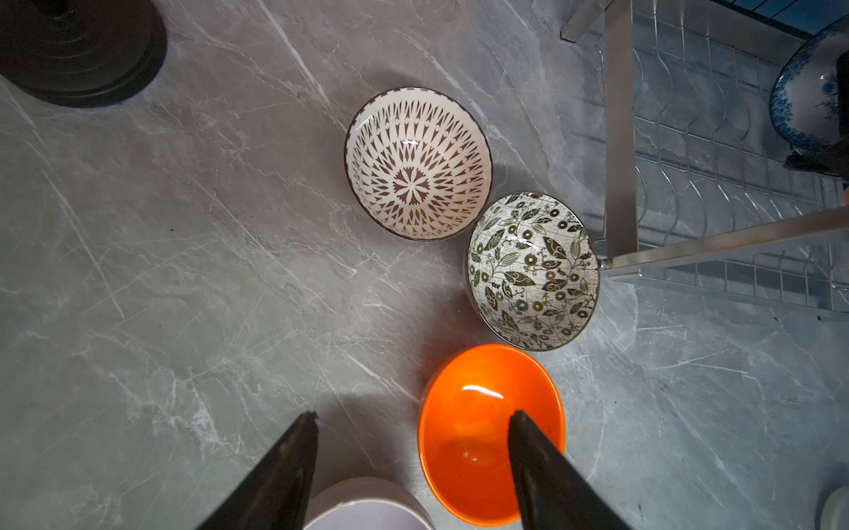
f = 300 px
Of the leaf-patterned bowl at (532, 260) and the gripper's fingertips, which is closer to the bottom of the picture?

The gripper's fingertips are closer to the bottom edge than the leaf-patterned bowl at (532, 260).

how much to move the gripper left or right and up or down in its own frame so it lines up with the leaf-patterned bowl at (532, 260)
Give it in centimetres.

To line the gripper up with the leaf-patterned bowl at (532, 260) in its own frame, it should move 11.0 cm to the right and 3.8 cm down.

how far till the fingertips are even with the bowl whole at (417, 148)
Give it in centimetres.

21.5 cm forward.

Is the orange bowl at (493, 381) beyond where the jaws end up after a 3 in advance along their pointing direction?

yep

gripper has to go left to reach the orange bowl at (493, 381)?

nope

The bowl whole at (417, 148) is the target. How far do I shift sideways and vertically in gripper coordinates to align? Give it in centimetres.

In the gripper frame, pointing the fingers straight at the bowl whole at (417, 148) calls for a shift of 0.2 cm to the right and 5.2 cm up.

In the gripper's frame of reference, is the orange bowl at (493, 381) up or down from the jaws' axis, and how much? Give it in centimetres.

The up/down offset of the orange bowl at (493, 381) from the tool axis, in the gripper's frame, is 10.0 cm down.

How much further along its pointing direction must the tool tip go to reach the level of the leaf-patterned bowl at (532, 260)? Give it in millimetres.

About 187 mm.

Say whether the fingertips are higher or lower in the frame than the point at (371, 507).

The fingertips are higher in the frame.

